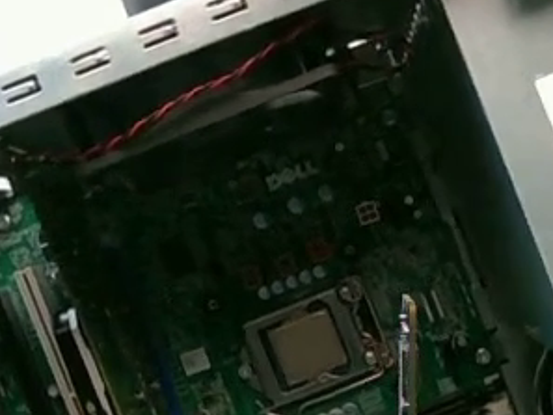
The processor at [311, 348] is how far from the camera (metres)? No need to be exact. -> around 0.37 m
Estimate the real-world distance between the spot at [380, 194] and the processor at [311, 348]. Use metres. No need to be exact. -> around 0.09 m
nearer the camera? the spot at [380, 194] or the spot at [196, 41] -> the spot at [196, 41]
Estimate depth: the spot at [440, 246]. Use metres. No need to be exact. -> around 0.37 m
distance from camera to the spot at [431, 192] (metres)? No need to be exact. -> around 0.37 m
